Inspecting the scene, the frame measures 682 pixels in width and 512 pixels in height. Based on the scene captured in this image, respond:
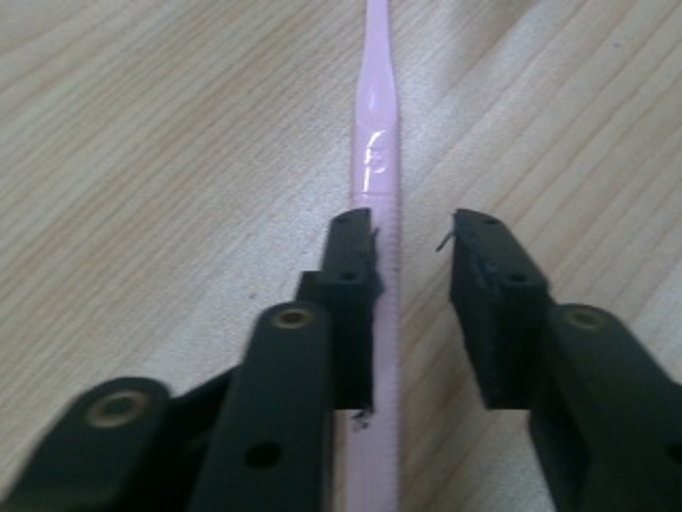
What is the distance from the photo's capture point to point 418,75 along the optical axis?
125 mm

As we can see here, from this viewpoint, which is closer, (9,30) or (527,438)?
(527,438)

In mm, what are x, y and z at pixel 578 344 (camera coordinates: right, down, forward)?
(35, 13, 65)

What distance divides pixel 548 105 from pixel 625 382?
0.09 m

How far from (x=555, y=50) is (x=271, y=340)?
112 millimetres

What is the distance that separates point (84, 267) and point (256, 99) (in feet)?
0.21

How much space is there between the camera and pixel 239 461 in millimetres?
52

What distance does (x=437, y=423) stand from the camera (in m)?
0.11

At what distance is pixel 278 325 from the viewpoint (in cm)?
7.4

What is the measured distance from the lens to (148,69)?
132mm

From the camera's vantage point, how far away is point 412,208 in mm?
121

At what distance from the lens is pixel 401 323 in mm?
117

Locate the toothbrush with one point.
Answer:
[376,214]

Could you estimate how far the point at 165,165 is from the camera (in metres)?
0.13

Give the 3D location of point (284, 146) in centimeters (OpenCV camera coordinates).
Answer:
(-1.5, -2.9, 12.6)

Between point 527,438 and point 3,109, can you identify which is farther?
point 3,109

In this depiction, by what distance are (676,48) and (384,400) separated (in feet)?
0.41
